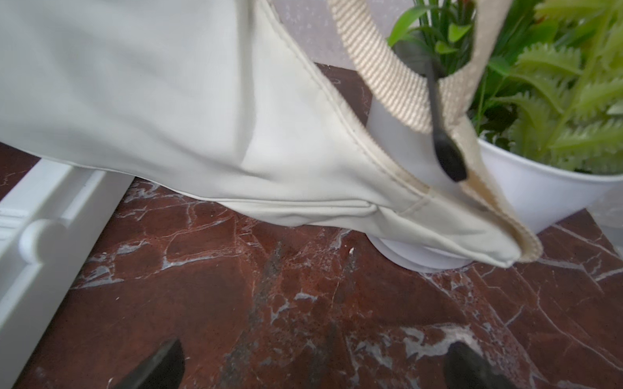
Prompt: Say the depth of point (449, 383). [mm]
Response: 91

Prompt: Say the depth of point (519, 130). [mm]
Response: 125

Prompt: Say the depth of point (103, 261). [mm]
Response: 167

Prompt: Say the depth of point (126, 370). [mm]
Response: 135

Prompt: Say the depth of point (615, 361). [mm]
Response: 178

